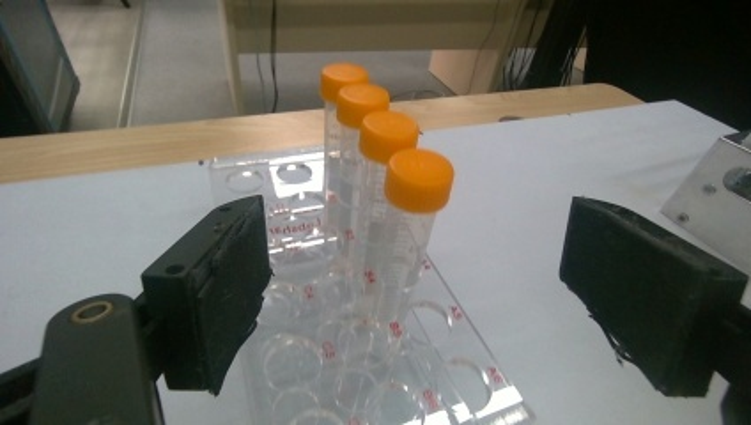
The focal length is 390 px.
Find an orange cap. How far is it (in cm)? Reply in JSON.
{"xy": [420, 170], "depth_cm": 11.5}
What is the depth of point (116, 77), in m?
1.817
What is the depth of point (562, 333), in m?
0.221
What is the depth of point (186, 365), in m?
0.068
